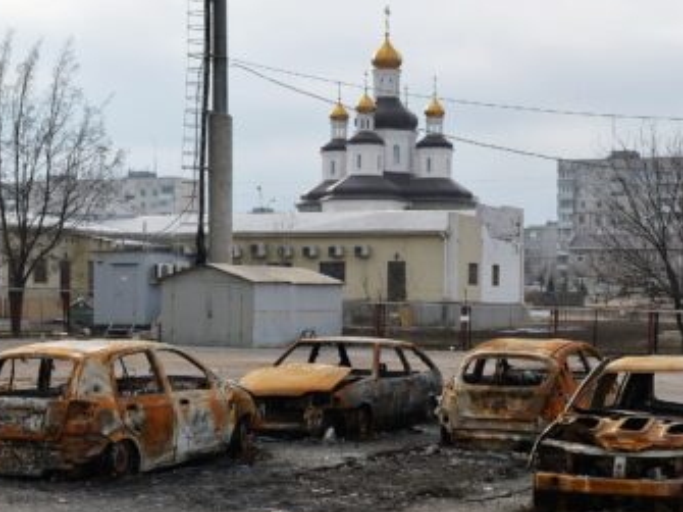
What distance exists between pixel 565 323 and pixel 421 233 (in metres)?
22.0

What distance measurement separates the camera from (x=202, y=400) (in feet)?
41.9

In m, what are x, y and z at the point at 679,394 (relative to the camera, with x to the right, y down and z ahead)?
(6.10, 2.51, 22.73)

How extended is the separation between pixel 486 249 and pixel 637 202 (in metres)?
21.1

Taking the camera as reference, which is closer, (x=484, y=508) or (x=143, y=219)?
(x=484, y=508)

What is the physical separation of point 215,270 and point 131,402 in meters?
24.2

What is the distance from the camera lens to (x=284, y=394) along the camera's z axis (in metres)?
14.8

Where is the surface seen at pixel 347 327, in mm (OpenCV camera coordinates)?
(218, 2621, 45378)

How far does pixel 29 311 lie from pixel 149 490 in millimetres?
35333

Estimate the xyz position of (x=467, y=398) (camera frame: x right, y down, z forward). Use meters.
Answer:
(1.44, 1.63, 14.19)

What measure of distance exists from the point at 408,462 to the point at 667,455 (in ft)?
14.1

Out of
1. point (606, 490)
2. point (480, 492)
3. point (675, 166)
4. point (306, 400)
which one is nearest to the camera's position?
point (606, 490)

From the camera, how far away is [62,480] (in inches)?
455

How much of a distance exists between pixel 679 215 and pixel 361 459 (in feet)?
110

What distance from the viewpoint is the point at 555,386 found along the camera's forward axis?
46.3 ft

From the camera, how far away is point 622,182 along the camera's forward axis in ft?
156

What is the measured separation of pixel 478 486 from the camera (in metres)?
11.9

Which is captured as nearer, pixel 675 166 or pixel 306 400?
pixel 306 400

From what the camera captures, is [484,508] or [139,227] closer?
[484,508]

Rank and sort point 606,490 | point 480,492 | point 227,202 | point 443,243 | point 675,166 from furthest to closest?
1. point 443,243
2. point 675,166
3. point 227,202
4. point 480,492
5. point 606,490

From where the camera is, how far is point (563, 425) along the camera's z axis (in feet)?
34.4

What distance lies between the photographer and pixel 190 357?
43.0 feet

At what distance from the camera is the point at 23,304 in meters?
43.3
